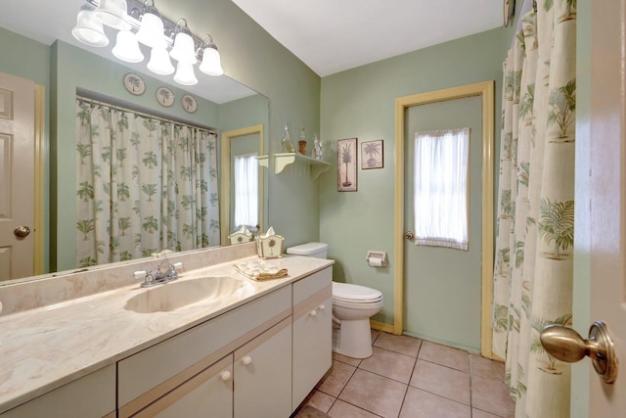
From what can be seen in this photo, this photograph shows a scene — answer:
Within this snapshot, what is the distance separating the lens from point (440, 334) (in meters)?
2.12

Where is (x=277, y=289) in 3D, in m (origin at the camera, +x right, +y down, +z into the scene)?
(-0.17, 0.38, 1.18)

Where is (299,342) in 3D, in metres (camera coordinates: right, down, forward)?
(-0.07, 0.72, 1.35)

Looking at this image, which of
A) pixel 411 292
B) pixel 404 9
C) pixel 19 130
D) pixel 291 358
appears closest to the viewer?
pixel 19 130

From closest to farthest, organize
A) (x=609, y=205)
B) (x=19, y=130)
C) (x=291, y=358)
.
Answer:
(x=609, y=205) → (x=19, y=130) → (x=291, y=358)

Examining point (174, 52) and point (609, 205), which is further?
point (174, 52)

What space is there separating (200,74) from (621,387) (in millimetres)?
1869

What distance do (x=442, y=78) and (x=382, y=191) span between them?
1033 millimetres

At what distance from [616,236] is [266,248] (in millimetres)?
1612

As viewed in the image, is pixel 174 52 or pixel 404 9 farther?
pixel 404 9

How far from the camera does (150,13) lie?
119 cm

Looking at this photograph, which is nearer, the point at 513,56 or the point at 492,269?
the point at 513,56

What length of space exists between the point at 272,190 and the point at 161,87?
0.98 meters

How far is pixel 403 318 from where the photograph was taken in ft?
7.40

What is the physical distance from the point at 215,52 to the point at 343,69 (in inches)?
55.5

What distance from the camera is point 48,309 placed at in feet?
2.89

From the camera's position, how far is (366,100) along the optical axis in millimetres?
2371

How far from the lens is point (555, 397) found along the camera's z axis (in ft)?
2.02

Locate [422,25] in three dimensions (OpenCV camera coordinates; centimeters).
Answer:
(81, -136, 186)

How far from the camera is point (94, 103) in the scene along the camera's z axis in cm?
105

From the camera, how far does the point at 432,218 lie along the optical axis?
2.15m

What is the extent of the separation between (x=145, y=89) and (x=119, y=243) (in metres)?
0.75

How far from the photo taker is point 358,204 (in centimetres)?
242
